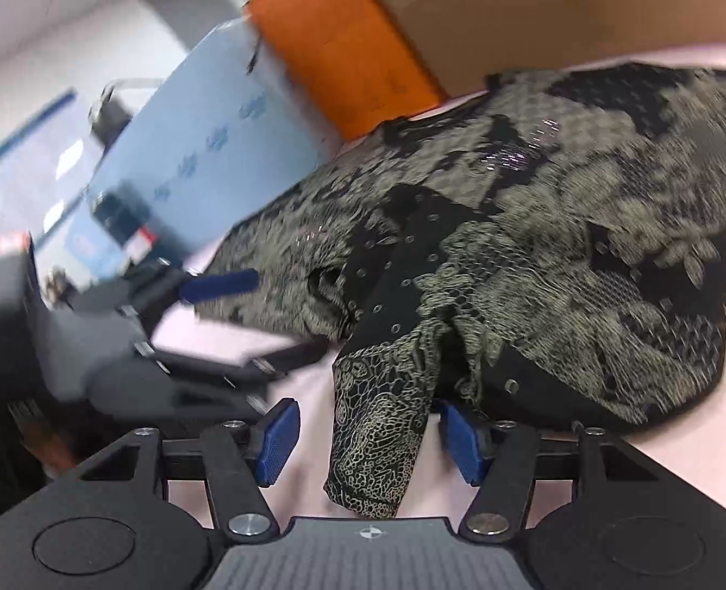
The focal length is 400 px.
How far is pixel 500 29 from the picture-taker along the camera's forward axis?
1.129 feet

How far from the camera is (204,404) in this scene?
17.5 centimetres

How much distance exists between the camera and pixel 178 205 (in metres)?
0.686

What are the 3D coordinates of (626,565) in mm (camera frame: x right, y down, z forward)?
(37, 38, 38)

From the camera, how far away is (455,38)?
0.384 m

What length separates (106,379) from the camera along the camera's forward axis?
0.549 feet

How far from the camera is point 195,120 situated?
55.3cm

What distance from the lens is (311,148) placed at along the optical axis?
0.575 meters

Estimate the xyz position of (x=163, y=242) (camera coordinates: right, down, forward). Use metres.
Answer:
(-0.407, -0.109, 0.748)

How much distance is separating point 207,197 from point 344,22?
0.388 metres

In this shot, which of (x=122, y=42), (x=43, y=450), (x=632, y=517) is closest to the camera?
(x=632, y=517)

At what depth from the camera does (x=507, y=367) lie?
139mm

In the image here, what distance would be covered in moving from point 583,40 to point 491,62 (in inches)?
4.55

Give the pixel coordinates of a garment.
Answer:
[381, 436]

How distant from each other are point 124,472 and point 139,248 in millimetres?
734

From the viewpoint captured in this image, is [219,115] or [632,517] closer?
[632,517]

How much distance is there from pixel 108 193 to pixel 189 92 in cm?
28.0

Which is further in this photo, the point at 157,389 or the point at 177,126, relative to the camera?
the point at 177,126
